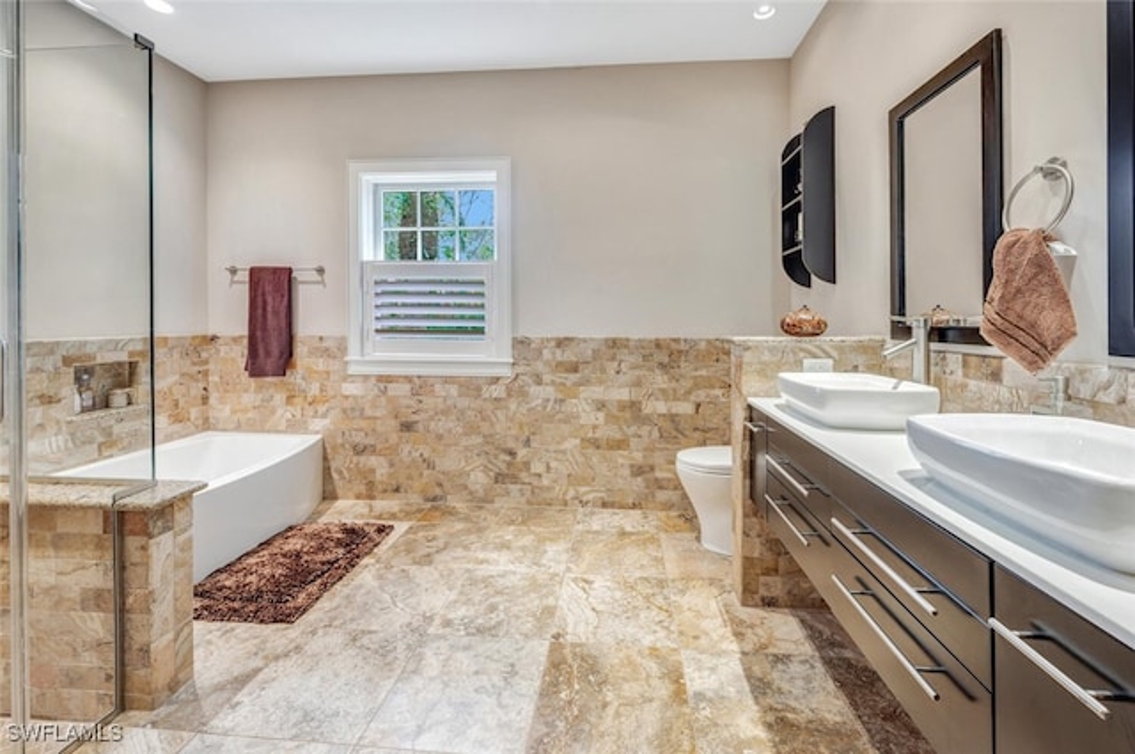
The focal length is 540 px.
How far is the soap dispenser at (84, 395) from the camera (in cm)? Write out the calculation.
Endpoints: (82, 373), (87, 412)
Real span: about 16.8 cm
Apparent span = sqrt((87 - 82)^2 + (412 - 373)^2) = 39 px
Distance = focal length * real span / apparent span = 540 * 16.8 / 39 = 232.6 cm
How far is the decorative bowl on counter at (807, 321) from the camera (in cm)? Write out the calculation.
Endpoints: (779, 325), (828, 325)
Real span: about 20.1 cm
Apparent span = 828 - 779 = 49 px
Distance = focal length * real span / apparent span = 540 * 20.1 / 49 = 221.5 cm
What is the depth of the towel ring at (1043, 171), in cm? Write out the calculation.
Endpoints: (1051, 157), (1051, 233)
Real span: about 18.2 cm
Apparent span = 233 - 157 = 76 px
Distance = focal length * real span / apparent span = 540 * 18.2 / 76 = 129.3 cm
